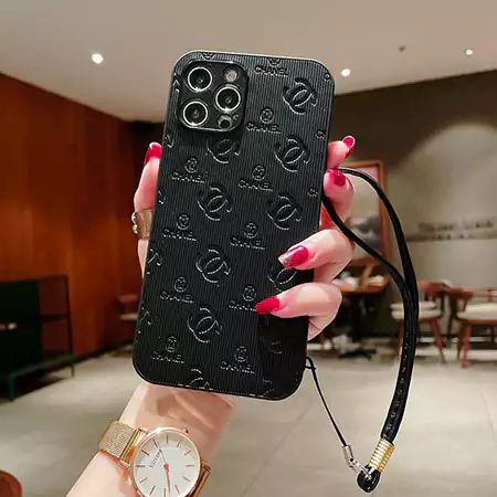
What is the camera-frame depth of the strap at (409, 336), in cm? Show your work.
Edge pixels: (385, 192), (358, 486)
Physical size across the line of sight ≈ 14.8 cm
Apparent size = √((385 - 358)² + (486 - 192)²) = 295 px
Focal length ≈ 500 px
Distance from the camera = focal length · physical size / apparent size = 500 · 14.8 / 295 = 25.1 cm
